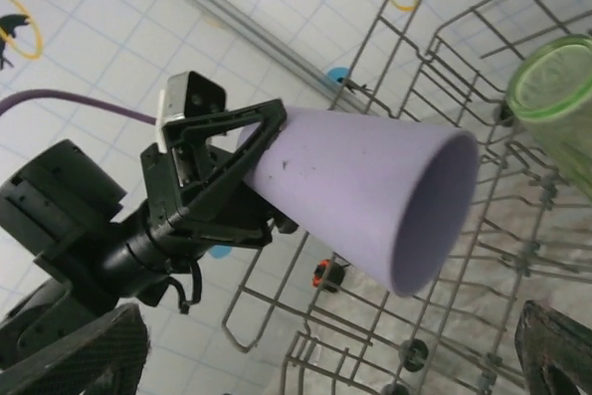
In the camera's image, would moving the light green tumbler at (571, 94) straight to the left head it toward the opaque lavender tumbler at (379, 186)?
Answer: yes
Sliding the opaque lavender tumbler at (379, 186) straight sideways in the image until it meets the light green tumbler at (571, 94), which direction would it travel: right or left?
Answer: right
